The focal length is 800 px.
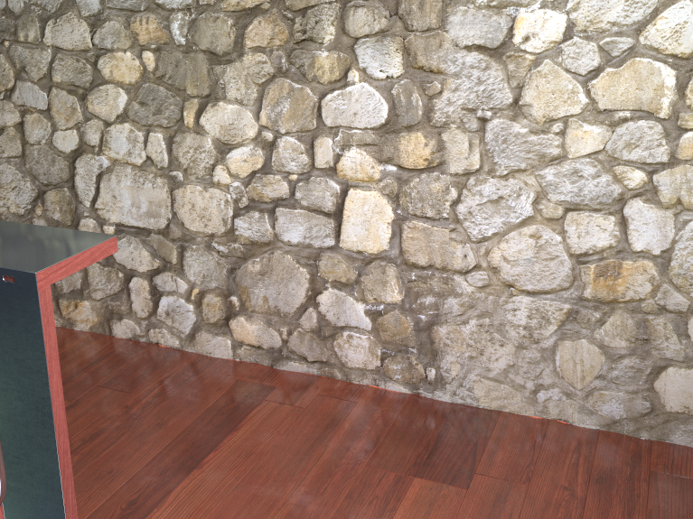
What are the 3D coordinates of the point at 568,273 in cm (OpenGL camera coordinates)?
(63, -4, -233)

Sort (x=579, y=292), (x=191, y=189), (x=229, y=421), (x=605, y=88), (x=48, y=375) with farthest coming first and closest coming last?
(x=191, y=189) > (x=229, y=421) > (x=579, y=292) > (x=605, y=88) > (x=48, y=375)

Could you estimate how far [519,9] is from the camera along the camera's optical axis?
2.13 m

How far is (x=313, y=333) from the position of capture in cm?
273

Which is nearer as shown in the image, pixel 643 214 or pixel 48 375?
pixel 48 375

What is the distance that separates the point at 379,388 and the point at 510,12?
1268mm

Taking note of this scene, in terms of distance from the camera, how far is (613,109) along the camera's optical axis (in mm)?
2141

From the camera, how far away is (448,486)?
2.19 m

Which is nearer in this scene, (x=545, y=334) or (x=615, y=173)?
(x=615, y=173)

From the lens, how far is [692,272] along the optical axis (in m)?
2.20

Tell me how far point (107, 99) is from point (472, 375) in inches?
60.9

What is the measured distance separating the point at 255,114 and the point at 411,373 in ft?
3.20

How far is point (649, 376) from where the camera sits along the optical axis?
2338 mm

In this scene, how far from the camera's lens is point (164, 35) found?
258 centimetres

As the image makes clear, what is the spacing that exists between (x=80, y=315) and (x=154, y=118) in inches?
35.3

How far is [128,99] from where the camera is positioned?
8.92 ft

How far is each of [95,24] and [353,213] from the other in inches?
44.1

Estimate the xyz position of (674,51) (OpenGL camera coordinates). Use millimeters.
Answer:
(836, 530, -2038)

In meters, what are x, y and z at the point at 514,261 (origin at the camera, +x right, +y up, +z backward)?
(0.49, 0.00, -2.38)

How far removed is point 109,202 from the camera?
289 cm

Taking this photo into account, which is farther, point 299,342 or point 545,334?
point 299,342

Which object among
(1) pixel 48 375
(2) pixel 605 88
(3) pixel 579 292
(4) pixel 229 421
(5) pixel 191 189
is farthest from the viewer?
(5) pixel 191 189

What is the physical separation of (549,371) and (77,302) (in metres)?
1.78
